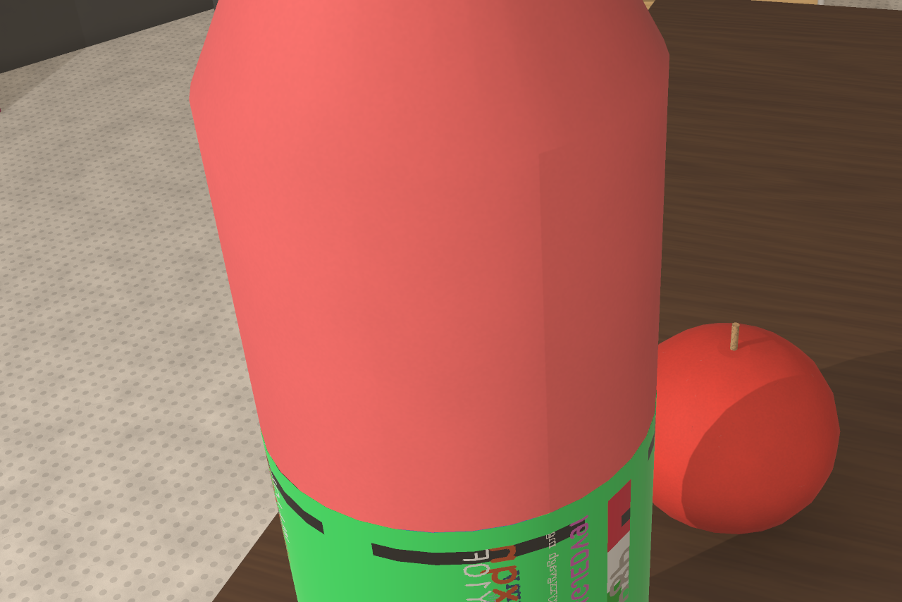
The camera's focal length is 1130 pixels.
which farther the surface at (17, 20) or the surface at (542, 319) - The surface at (17, 20)
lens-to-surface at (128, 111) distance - 94.4 inches
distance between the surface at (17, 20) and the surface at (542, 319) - 106.4 inches
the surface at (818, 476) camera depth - 15.2 inches
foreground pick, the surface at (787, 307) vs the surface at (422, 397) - The surface at (422, 397)
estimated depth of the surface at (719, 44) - 31.6 inches
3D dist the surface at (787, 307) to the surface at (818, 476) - 6.3 inches
